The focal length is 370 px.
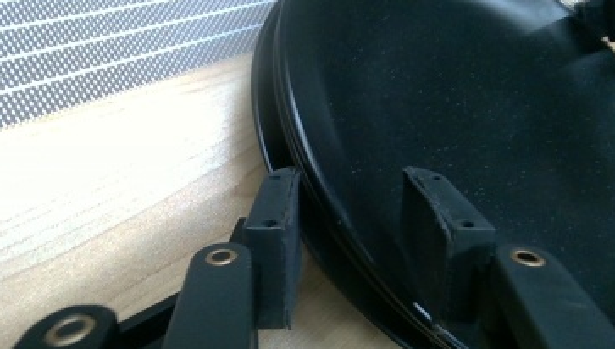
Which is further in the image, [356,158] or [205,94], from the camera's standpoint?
[205,94]

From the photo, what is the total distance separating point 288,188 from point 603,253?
0.530 feet

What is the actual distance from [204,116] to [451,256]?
0.11 meters

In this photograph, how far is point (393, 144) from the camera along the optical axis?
0.485 ft

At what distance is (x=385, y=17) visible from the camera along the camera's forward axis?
178mm

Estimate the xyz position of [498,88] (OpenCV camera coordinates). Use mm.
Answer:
(103, -46, 194)

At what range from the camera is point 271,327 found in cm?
7.6

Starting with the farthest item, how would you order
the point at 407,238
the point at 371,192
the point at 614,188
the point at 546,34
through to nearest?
the point at 546,34, the point at 614,188, the point at 371,192, the point at 407,238

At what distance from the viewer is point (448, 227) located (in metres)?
0.07

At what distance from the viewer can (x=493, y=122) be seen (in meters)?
0.18

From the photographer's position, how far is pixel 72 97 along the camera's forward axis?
13.2cm

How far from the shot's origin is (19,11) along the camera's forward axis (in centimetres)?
13.8

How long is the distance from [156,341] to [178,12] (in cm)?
14.5

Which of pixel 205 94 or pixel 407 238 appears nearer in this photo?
pixel 407 238

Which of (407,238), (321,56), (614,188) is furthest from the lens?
(614,188)

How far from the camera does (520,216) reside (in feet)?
0.53

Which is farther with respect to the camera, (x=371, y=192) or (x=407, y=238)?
(x=371, y=192)

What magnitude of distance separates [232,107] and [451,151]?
9.9 cm

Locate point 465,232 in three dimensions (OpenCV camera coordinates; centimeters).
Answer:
(3.1, 1.1, 7.1)

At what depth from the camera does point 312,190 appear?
0.10 m

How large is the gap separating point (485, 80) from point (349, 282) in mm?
148

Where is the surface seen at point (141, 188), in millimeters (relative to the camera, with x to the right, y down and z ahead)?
(-57, 5, 127)

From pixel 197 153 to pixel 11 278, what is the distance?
2.61 inches
